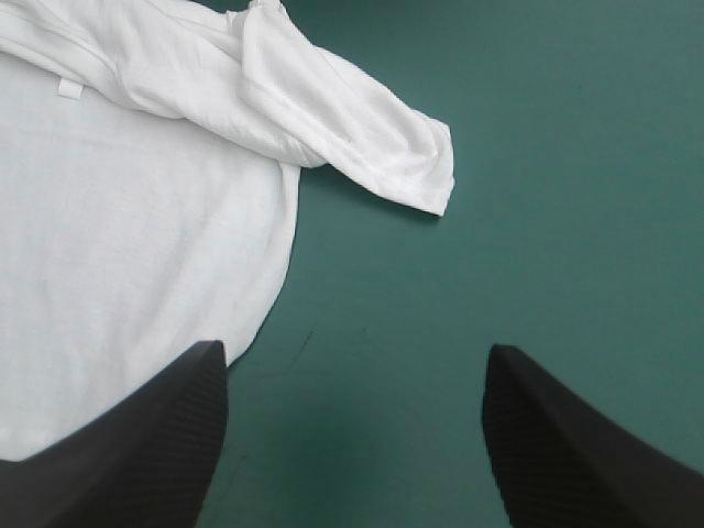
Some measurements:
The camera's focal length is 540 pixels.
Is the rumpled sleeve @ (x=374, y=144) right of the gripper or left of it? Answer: right
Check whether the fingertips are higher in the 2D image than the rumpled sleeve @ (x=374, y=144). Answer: no
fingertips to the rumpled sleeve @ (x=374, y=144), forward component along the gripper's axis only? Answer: ~27.0 centimetres
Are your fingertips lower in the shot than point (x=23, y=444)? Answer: no
